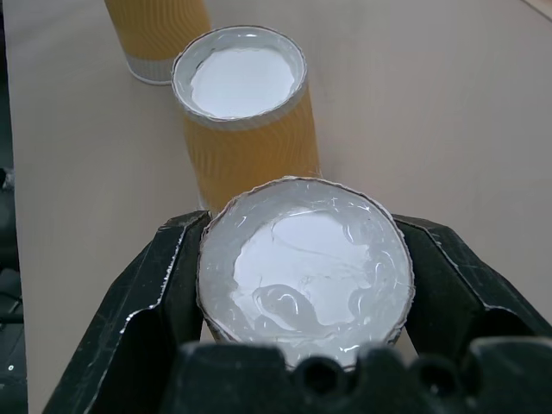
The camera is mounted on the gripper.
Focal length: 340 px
shallower of the spot at (360, 146) and the spot at (335, 210):
spot at (335, 210)
real distance the spot at (408, 15) to the spot at (283, 332) (metres):
0.296
camera-to-spot at (283, 332) distance (metres):
0.071
the spot at (424, 235) depth estimate (metres):
0.077
sensor-to-spot at (408, 15) distance (metres):
0.276
the spot at (297, 339)/the spot at (16, 140) closer to camera:
spot at (297, 339)
straight-line distance the spot at (360, 146) to the spot at (16, 140) (metres):
0.237
